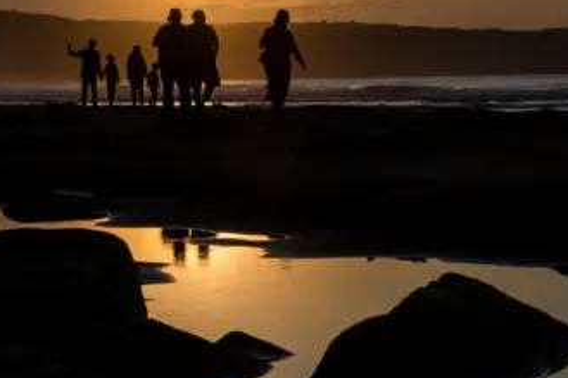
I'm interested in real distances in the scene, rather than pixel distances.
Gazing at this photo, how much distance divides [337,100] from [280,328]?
52.4 meters

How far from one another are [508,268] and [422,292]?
11.6 ft

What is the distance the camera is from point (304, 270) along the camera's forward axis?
37.5 ft

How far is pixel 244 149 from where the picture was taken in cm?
2226

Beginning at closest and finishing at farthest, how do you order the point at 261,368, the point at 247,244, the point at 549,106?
the point at 261,368 → the point at 247,244 → the point at 549,106

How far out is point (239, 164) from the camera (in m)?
19.9

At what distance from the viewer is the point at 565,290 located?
34.0 feet

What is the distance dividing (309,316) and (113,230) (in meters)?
5.11

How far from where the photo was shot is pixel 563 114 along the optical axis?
101 feet

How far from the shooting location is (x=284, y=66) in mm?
27044

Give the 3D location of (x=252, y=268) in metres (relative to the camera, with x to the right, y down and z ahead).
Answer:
(-0.25, 0.63, 11.56)

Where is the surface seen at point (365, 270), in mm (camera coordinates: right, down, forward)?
(634, 634, 11406)

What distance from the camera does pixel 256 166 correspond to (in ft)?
64.4

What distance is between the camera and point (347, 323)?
925 cm

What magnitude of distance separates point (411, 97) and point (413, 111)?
31.9m

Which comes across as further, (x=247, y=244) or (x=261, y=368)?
(x=247, y=244)

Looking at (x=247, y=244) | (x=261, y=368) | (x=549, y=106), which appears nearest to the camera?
(x=261, y=368)

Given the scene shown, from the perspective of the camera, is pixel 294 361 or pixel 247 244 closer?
pixel 294 361

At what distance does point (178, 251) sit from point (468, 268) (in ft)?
8.92

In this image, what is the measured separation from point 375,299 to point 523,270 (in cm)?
175

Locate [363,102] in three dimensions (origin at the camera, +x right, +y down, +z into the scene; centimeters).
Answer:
(316, -343, 5797)

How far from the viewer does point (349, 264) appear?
11.7 metres

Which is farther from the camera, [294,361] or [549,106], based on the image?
[549,106]
